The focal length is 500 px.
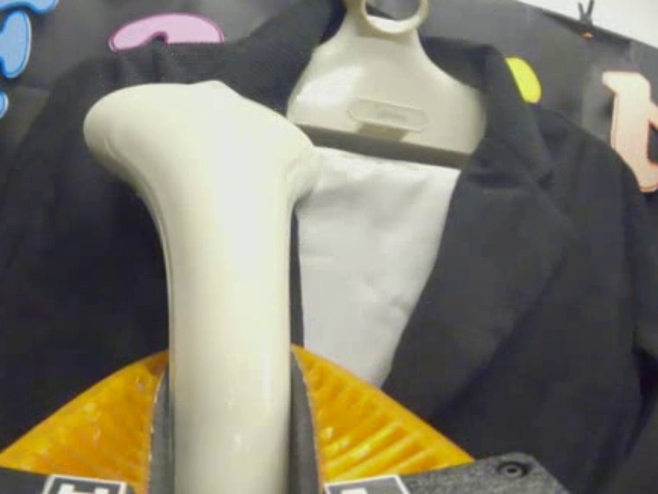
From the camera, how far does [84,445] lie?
0.09 metres

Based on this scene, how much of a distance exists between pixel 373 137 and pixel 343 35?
0.09m

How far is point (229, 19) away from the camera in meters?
0.74

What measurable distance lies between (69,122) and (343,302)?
17.5 centimetres

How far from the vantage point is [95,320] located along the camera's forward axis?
0.20 meters

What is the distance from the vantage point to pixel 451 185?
9.86 inches

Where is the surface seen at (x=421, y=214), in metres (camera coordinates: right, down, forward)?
(0.046, -0.017, 0.246)

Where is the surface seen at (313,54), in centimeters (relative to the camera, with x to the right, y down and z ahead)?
(-0.7, -13.3, 28.1)

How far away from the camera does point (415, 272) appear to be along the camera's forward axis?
23.5 centimetres

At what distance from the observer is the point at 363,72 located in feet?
0.94

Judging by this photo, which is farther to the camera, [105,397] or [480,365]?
[480,365]

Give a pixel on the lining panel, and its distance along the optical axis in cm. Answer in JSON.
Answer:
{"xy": [372, 253], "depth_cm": 24.1}

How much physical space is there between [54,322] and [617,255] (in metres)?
0.30

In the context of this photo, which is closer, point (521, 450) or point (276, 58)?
point (521, 450)

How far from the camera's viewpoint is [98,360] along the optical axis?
0.630 ft

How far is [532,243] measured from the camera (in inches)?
9.45

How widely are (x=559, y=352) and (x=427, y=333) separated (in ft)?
0.29

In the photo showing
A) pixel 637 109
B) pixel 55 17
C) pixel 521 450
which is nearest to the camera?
pixel 521 450
